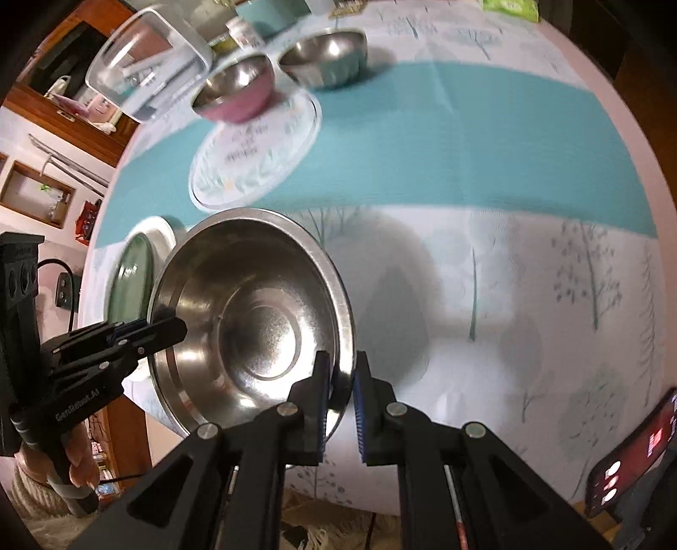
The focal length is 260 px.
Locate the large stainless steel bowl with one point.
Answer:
[254,326]

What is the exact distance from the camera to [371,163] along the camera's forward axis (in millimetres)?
211

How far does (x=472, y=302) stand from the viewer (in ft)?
0.548

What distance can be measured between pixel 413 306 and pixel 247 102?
11.62 inches

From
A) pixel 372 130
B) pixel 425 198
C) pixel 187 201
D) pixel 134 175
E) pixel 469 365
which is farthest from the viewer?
pixel 134 175

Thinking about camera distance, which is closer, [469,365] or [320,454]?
[320,454]

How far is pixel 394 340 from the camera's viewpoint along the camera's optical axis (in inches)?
7.08

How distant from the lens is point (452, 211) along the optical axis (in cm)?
18.2

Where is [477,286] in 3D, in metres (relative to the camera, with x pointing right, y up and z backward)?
(0.099, 0.003, -0.167)

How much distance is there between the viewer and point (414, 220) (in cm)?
19.0

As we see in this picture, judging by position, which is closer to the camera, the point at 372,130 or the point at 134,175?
the point at 372,130

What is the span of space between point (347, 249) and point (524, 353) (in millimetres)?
159

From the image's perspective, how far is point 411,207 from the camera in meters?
0.193

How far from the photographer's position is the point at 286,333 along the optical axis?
16.5 centimetres

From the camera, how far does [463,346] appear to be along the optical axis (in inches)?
6.44

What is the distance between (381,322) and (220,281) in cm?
12.0

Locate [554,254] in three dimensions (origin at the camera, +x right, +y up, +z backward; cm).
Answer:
(16.8, 2.9, -15.0)

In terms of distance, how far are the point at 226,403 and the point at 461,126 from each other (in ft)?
1.024
